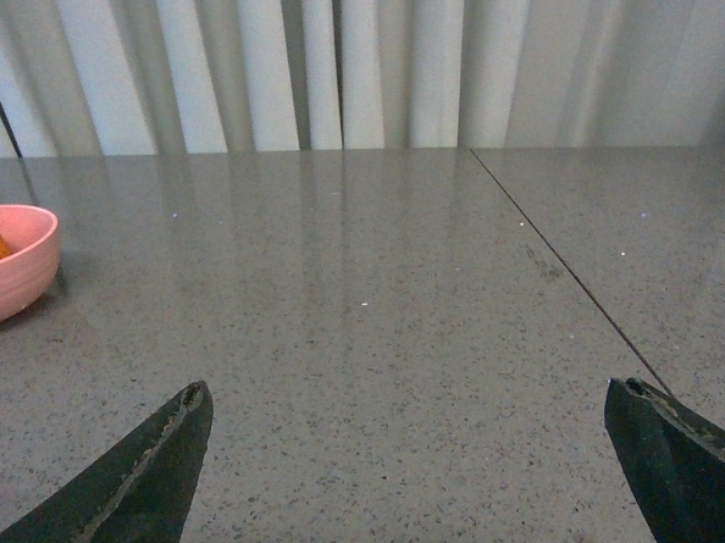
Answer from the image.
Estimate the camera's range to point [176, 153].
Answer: The distance between the camera and point [176, 153] comes out to 73 cm.
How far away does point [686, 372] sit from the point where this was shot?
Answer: The distance from the camera to point [686, 372] is 29 cm.
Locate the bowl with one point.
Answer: [1, 277]
